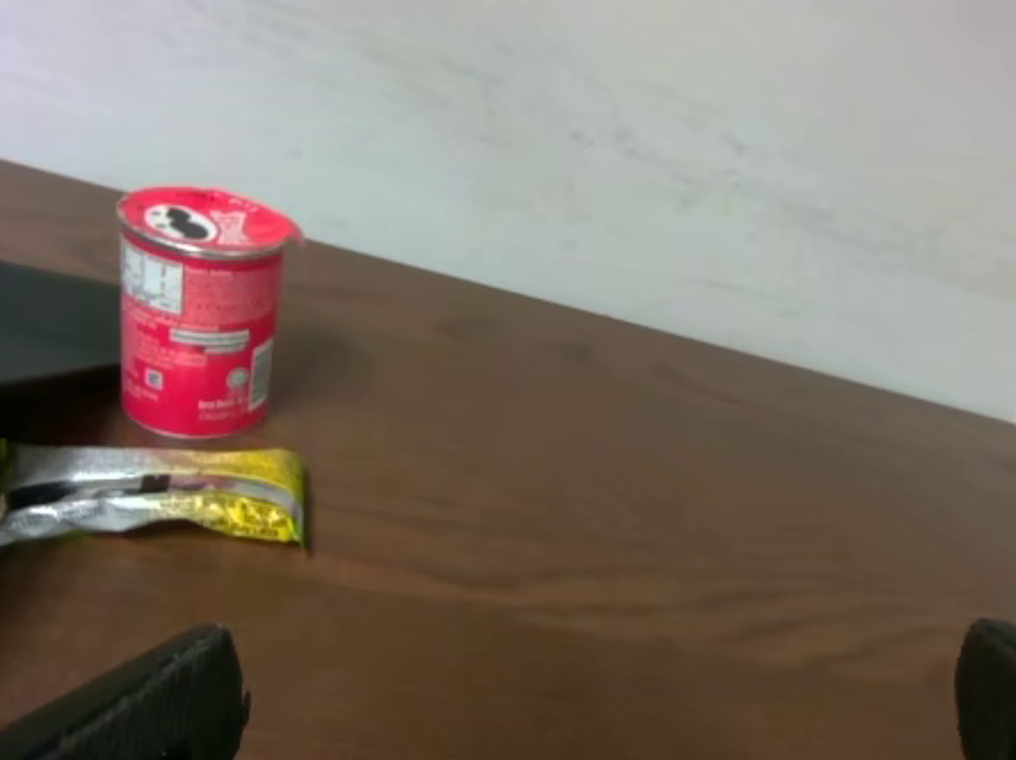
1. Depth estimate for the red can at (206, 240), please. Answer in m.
Its depth is about 0.320 meters.
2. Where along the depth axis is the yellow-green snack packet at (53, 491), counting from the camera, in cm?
I'd say 28.1 centimeters.
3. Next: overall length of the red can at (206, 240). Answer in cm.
Around 11.7 centimeters long.
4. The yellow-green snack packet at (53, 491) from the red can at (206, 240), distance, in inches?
Around 4.7 inches.
